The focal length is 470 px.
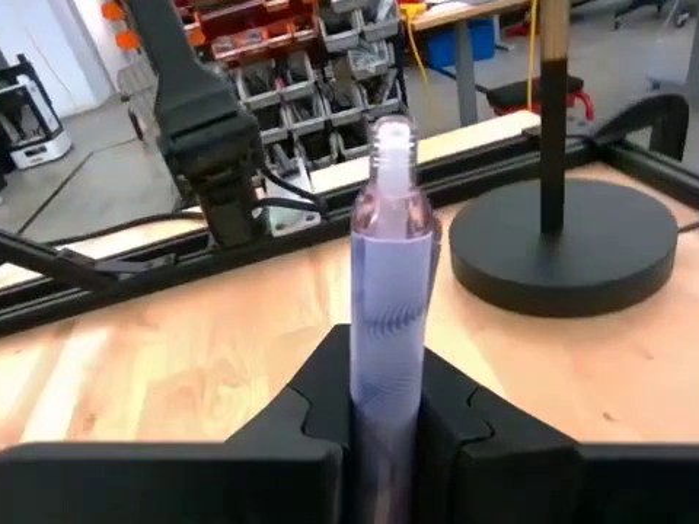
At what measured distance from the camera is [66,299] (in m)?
0.445

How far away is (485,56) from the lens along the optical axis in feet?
11.577

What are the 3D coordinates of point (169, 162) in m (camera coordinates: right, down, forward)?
(-0.151, -0.084, 0.386)

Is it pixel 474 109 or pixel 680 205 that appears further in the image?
pixel 474 109

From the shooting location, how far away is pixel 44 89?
435.7cm

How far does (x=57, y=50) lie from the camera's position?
4.448 m

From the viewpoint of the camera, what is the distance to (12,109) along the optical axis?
4.218m

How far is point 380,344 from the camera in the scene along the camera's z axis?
68mm

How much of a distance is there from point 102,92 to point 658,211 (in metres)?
5.537

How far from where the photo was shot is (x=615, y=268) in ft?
1.014

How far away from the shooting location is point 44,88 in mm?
4448

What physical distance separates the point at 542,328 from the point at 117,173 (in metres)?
3.894

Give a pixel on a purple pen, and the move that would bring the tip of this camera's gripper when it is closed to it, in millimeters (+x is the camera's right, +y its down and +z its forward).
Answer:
[392,315], offset (3, -12, -43)

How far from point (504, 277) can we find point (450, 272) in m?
0.065

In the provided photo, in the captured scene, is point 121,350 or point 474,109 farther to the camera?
point 474,109

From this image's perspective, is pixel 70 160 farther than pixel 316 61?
Yes

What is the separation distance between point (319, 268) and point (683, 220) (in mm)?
288

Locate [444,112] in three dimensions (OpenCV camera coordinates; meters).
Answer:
(0.531, -0.841, 2.697)
